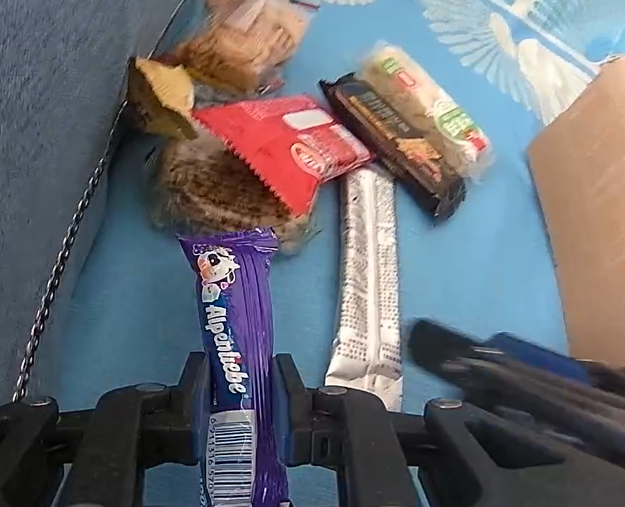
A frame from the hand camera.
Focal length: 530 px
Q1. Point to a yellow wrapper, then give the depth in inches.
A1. (160, 95), 7.1 inches

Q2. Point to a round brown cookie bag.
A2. (209, 190)

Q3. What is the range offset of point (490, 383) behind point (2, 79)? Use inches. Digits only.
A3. 2.2

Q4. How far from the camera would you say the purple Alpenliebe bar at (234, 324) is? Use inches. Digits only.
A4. 5.7

